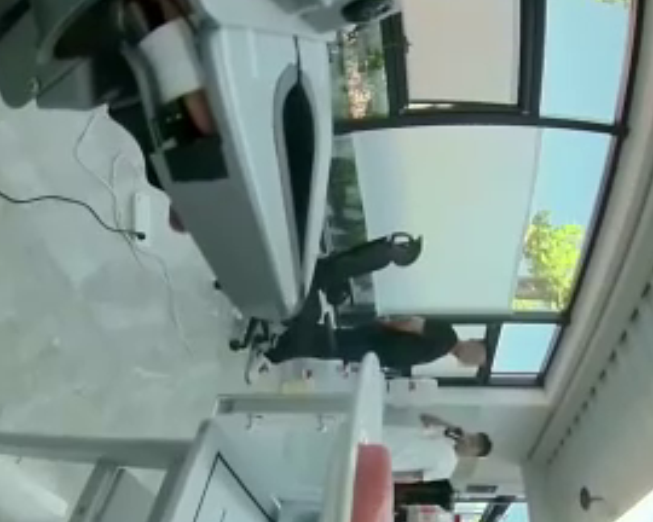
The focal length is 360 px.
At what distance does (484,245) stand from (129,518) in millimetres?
2925

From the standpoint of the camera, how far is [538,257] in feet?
9.440

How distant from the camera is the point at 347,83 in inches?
95.15

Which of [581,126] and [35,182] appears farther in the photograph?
[581,126]

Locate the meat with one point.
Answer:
(378, 499)

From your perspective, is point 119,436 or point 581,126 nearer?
point 119,436

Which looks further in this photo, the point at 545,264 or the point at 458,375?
the point at 458,375

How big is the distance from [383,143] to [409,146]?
0.176 meters

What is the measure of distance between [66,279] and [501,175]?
259.6cm

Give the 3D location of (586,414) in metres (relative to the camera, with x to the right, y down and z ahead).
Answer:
(2.727, 1.392, 3.050)

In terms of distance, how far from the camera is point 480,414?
11.602 feet

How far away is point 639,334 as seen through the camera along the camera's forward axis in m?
2.385

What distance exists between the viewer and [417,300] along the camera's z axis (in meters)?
3.221

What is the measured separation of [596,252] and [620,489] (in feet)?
6.635

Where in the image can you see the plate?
(351, 455)

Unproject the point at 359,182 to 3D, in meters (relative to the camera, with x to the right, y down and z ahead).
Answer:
(0.228, -0.564, 2.727)

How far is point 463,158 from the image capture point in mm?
2528

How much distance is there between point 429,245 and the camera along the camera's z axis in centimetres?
292.9

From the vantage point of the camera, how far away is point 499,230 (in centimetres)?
277.4
